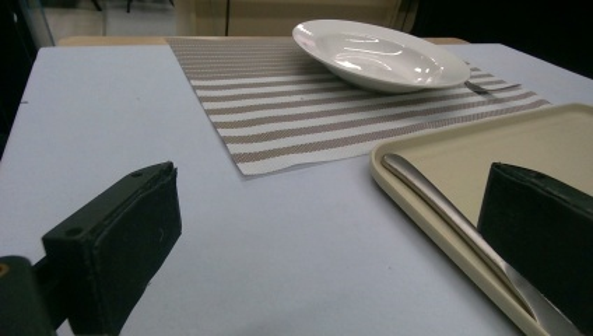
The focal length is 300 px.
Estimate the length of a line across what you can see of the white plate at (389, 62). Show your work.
Physical size ≈ 19.2 cm
Edges: (296, 40), (468, 78)
Size in pixels = √((468 − 296)² + (78 − 40)²) = 176 px
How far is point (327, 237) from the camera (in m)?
0.176
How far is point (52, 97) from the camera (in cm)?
24.7
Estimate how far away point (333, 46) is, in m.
0.403
